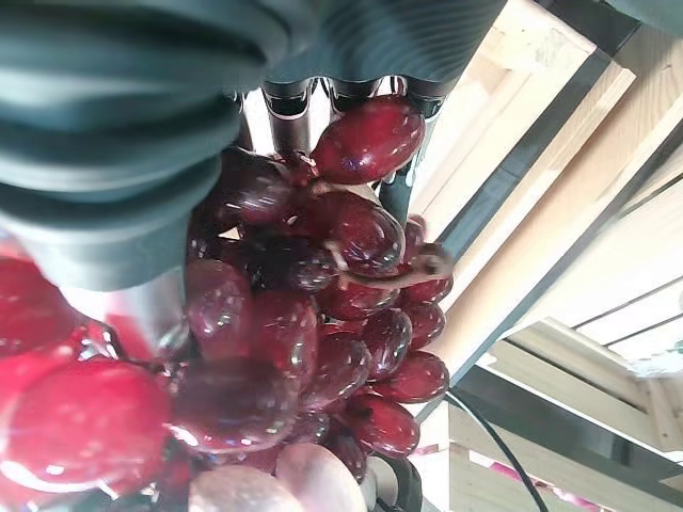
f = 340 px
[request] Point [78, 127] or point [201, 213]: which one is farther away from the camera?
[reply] point [201, 213]
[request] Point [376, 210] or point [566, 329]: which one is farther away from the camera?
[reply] point [566, 329]
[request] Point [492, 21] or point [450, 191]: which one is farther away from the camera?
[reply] point [450, 191]
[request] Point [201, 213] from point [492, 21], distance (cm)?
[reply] 8.5 cm
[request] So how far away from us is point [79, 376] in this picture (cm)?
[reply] 6.9 cm
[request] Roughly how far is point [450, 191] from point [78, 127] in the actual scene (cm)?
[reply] 42.1 cm
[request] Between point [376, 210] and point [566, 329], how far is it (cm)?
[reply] 65.3 cm
